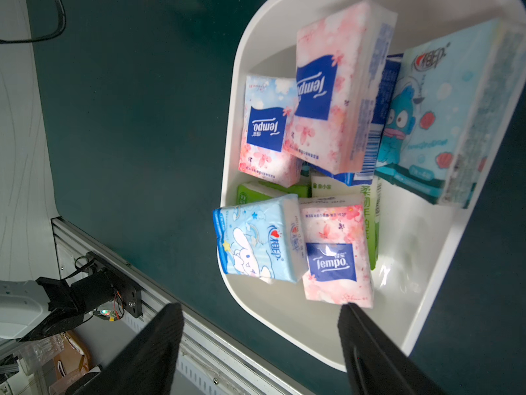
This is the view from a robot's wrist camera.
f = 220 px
If x were measured rightward from the left edge, which of the storage box at pixel (423, 228) and the image centre would have the higher x, the object or the centre?
the object
If the storage box at pixel (423, 228) must end up exactly halfway across the photo, which way does it travel, right or left?
left
